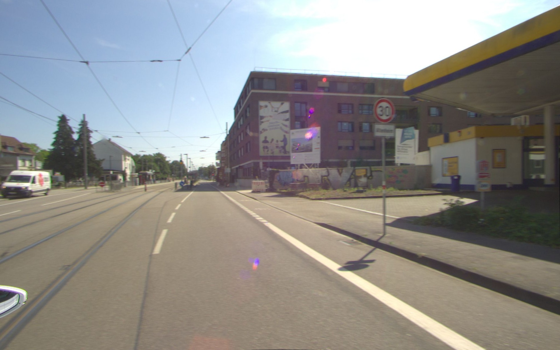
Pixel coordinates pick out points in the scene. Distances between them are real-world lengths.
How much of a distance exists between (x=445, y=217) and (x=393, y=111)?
3.67 metres

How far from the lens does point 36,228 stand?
9233 millimetres

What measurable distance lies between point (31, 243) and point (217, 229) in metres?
4.57

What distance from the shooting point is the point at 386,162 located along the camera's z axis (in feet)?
162

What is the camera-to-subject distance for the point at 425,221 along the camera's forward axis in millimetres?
8944

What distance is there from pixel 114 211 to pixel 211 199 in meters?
8.18

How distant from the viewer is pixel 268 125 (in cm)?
4541

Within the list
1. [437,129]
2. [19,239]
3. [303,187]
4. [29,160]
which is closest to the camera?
[19,239]

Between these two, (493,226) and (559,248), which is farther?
(493,226)

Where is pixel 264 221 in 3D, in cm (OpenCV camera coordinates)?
(-58, 146, 1064)

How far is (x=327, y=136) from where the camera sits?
47.1 metres

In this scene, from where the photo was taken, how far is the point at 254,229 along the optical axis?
885 centimetres

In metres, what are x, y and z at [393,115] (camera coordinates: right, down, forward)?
(2.87, -1.57, 7.25)

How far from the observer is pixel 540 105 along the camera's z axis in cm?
1543

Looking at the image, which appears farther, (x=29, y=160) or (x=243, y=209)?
(x=29, y=160)

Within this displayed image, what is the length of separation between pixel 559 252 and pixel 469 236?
176cm

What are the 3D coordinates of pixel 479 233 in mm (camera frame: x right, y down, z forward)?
(4984, 1274, 7158)

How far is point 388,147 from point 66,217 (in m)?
50.4

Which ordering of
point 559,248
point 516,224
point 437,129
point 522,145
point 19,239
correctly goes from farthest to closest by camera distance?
point 437,129 > point 522,145 > point 19,239 > point 516,224 > point 559,248

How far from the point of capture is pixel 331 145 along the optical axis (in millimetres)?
47263

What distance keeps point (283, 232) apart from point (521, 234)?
5640 millimetres

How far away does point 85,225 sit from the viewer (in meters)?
9.70
